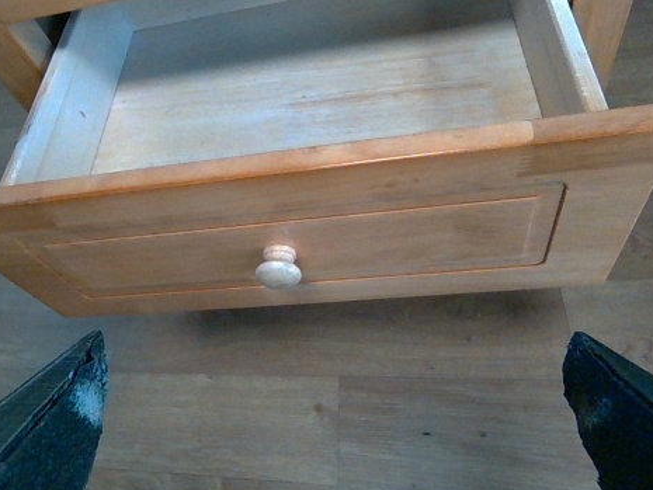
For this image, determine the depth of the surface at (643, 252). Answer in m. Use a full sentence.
Measured from the camera, the surface at (643, 252) is 0.636 m away.
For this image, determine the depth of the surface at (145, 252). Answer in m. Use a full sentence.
Measured from the camera, the surface at (145, 252) is 0.314 m away.
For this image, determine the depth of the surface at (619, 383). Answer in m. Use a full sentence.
Measured from the camera, the surface at (619, 383) is 0.088 m away.
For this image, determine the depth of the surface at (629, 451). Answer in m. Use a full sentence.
Measured from the camera, the surface at (629, 451) is 0.088 m away.
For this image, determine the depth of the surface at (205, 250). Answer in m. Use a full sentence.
Measured from the camera, the surface at (205, 250) is 0.312 m away.
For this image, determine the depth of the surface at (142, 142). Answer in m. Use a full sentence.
Measured from the camera, the surface at (142, 142) is 0.436 m away.
